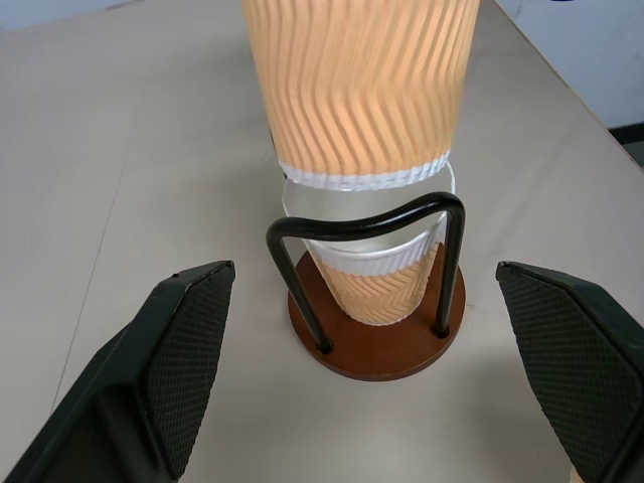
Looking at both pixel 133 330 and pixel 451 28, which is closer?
pixel 133 330

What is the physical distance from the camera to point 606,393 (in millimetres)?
64

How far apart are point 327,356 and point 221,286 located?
0.141 m

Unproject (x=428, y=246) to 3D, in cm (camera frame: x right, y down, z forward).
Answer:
(4.1, 0.1, 15.6)

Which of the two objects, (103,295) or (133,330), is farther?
(103,295)

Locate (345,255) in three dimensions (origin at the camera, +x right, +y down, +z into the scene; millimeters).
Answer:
(8, 4, 150)

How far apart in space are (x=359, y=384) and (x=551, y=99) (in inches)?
10.94

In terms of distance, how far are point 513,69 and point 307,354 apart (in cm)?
30.6

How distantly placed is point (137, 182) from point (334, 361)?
24.8 centimetres

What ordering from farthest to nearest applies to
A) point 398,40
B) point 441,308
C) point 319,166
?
1. point 441,308
2. point 319,166
3. point 398,40

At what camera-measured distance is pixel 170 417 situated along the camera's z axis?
6.7 centimetres

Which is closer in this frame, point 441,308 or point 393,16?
point 393,16

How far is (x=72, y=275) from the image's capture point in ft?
1.005

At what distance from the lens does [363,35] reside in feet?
0.292

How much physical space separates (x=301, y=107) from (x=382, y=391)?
171 mm

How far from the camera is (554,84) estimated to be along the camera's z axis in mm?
332

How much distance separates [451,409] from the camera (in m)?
0.210

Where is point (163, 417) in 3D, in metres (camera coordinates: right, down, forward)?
(-0.026, 0.029, 0.065)

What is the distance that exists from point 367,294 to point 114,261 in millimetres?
224

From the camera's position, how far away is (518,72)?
13.66 inches

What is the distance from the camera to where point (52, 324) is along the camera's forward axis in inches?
11.18

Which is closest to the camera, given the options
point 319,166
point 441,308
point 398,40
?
point 398,40

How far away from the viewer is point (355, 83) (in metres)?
0.096
